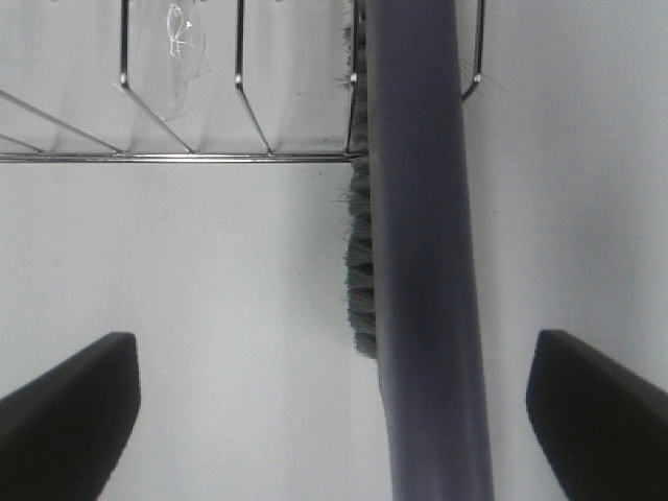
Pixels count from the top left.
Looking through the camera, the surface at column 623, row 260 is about 28.1 cm away.
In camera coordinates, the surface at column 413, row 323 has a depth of 16.3 cm.
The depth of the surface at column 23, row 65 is 27.9 cm.
